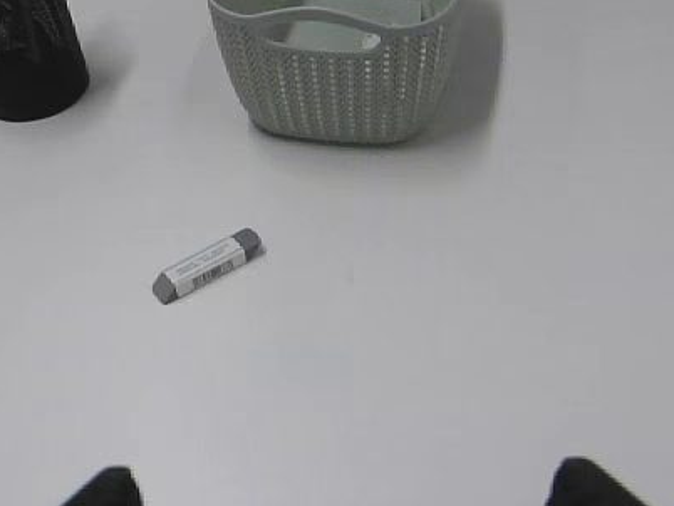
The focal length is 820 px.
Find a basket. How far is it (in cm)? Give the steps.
Position in the image: (332, 62)
Opposite edges: (227, 63), (451, 63)
Span in the image = 451 - 227 = 224 px
Real span ~ 13.3 cm
Distance = focal length * real span / span in the image = 820 * 13.3 / 224 = 48.7 cm
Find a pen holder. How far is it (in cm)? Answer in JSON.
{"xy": [12, 37], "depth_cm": 50.4}
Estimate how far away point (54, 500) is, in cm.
36.9
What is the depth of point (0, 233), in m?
0.476
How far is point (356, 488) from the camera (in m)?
0.369
